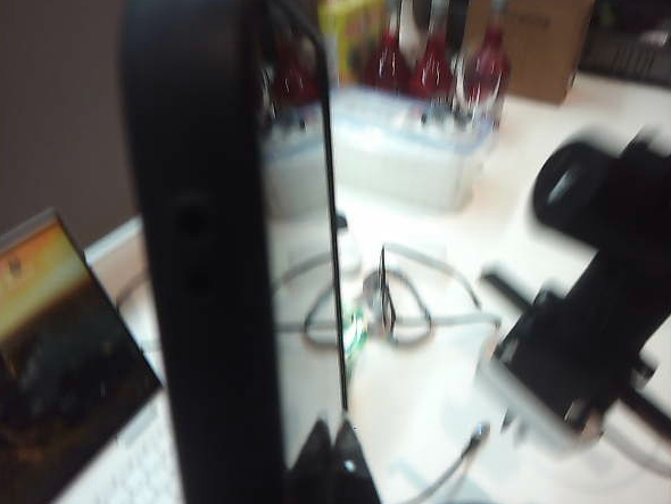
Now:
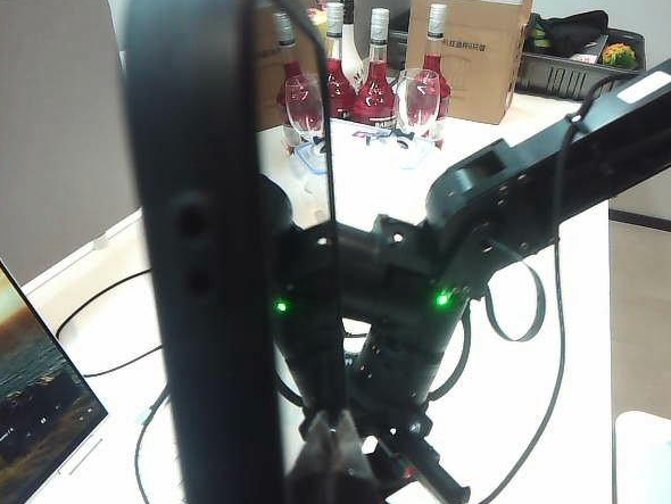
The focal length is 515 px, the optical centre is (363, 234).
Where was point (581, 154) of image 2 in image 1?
moved
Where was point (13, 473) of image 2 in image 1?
[76, 442]
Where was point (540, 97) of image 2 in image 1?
[605, 77]
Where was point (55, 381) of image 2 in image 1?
[113, 353]
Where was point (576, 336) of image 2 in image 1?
hidden
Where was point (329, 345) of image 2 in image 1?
moved
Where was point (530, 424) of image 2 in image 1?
hidden
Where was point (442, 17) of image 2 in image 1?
out of view
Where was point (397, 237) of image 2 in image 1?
moved
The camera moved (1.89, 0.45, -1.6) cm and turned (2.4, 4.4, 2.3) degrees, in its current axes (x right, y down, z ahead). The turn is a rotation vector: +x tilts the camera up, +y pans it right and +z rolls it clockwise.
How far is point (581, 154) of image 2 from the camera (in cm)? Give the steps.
In image 1: it moved, so can't triangulate
Estimated depth ≈ 30.9 cm
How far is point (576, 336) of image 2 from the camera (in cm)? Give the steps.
In image 1: hidden, so can't triangulate
Estimated depth ≈ 65.0 cm
